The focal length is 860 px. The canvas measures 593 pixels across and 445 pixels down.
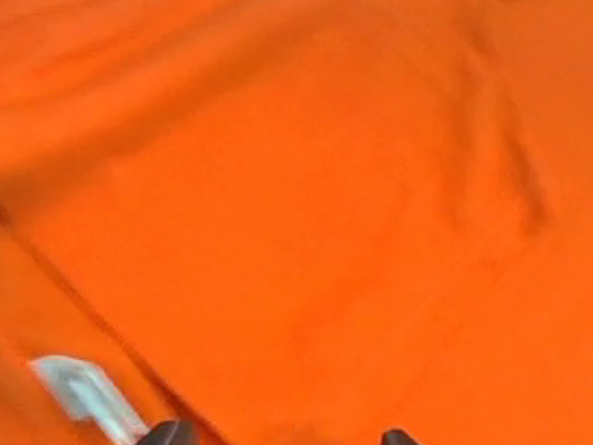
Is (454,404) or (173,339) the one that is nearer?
(173,339)

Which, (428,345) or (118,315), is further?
(428,345)

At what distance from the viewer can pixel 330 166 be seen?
282 millimetres

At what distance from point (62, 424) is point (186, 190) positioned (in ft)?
0.256

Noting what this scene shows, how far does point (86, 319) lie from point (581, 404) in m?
0.183

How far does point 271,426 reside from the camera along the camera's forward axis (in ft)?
0.860

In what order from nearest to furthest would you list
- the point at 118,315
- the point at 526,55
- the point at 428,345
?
the point at 118,315 < the point at 428,345 < the point at 526,55

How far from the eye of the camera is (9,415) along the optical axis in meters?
0.237

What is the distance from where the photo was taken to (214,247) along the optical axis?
26.2cm

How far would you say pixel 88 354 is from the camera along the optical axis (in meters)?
0.249

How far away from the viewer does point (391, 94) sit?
0.295 meters

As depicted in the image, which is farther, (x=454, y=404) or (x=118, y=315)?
(x=454, y=404)

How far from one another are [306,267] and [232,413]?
0.171 feet

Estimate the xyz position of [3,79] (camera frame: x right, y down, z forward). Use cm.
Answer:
(-8.2, -4.0, 24.6)

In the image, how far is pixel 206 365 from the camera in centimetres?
25.8

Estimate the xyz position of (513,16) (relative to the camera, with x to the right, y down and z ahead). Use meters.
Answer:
(0.078, -0.073, 0.320)

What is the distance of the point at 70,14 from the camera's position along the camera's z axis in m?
0.263

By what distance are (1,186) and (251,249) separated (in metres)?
0.076

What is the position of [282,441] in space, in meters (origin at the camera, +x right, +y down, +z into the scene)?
(-0.004, 0.069, 0.262)

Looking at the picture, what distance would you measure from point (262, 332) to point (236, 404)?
0.024 m

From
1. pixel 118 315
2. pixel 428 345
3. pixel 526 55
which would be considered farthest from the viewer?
pixel 526 55

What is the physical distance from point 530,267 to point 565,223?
23 millimetres

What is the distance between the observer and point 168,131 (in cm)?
26.4
